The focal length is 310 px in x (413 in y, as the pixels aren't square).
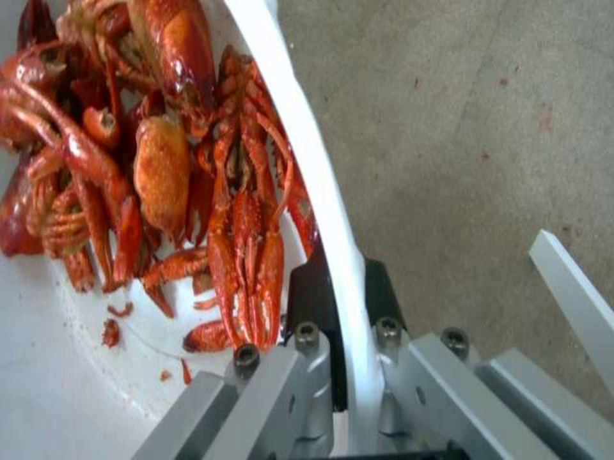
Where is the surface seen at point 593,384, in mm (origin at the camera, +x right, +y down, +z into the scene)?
(657, 265, 730)

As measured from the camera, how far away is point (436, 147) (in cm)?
69.0

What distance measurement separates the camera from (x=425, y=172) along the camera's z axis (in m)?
0.70

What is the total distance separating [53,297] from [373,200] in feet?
2.08

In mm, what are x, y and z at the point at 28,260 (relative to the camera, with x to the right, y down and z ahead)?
(-168, 13, 184)

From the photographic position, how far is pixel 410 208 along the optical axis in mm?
725

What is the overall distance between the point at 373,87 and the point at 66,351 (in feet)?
2.13

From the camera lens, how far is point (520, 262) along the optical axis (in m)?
0.70

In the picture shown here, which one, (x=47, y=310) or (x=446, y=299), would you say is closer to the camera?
(x=47, y=310)

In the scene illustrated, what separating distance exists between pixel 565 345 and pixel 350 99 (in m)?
0.65

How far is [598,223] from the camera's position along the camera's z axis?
66.7 cm

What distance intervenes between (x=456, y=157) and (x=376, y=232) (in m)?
0.21

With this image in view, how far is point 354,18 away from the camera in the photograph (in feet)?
2.21

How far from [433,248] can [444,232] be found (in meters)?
0.04

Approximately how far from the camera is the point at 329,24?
0.69 m

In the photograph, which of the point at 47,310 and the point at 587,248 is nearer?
the point at 47,310

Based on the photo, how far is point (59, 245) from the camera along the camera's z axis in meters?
0.17

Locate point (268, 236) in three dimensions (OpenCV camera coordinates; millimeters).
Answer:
(-21, 2, 156)

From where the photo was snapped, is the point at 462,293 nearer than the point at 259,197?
No

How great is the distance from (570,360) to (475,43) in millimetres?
584

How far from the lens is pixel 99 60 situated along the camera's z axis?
0.15 meters
